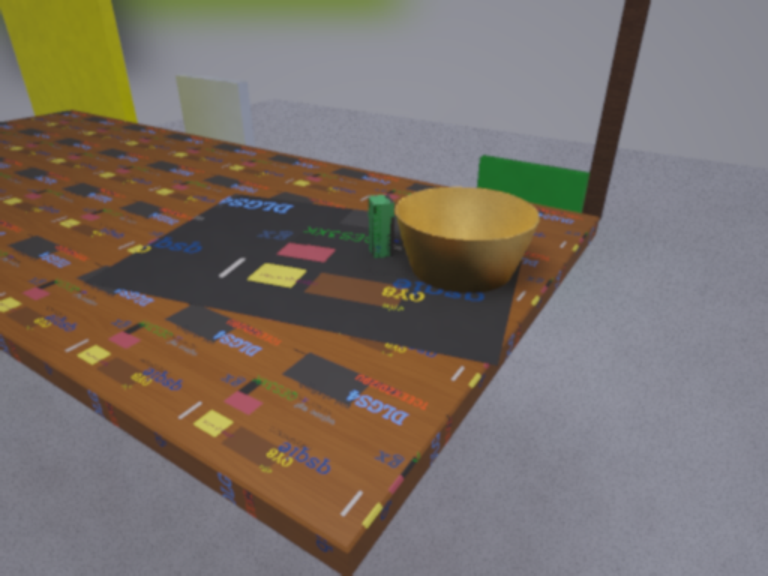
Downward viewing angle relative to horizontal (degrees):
30°
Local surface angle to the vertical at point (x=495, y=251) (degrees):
14°
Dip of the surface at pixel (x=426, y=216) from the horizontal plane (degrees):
74°
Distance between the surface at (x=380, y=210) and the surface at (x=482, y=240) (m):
0.14 metres
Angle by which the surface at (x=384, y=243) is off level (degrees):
90°
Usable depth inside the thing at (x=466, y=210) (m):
0.07 metres
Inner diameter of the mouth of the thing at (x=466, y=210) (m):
0.15 metres
